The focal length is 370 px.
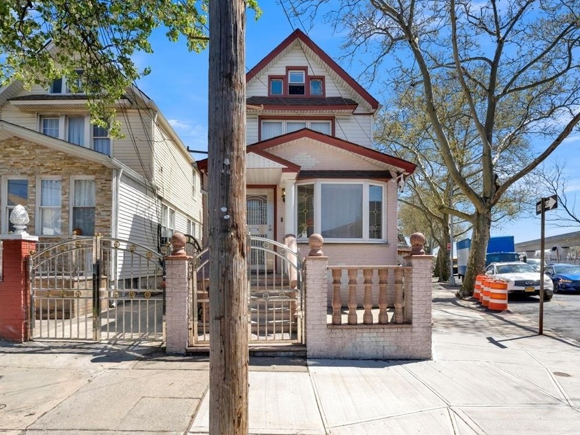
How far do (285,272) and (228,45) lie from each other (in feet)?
22.0

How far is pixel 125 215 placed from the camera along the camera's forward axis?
39.1 ft

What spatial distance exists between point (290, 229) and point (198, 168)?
3052 millimetres

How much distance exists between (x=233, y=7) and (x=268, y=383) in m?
4.29

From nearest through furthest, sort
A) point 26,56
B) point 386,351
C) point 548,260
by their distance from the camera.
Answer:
1. point 386,351
2. point 26,56
3. point 548,260

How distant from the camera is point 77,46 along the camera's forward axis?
302 inches

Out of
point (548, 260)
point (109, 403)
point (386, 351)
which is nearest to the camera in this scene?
point (109, 403)

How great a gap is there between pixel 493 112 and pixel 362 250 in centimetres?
865

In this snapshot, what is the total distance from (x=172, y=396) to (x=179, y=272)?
6.57ft

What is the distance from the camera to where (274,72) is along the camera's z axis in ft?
46.9

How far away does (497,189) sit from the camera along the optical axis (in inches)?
576

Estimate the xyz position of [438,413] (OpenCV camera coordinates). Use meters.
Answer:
(1.64, 2.16, 4.20)

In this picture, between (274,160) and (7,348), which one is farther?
(274,160)

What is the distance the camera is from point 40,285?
6.35 m

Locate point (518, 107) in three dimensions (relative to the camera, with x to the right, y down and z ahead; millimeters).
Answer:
(11078, -5342, 18631)

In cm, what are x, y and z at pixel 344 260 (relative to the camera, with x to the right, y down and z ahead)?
(155, 123, 1078)

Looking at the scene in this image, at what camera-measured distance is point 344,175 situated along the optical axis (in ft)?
35.2

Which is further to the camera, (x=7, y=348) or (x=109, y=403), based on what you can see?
(x=7, y=348)

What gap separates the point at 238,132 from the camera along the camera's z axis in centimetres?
272

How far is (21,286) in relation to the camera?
20.6 ft

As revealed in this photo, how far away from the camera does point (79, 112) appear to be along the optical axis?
43.8 feet

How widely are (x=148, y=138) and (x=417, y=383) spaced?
1182 centimetres

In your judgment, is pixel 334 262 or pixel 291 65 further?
pixel 291 65
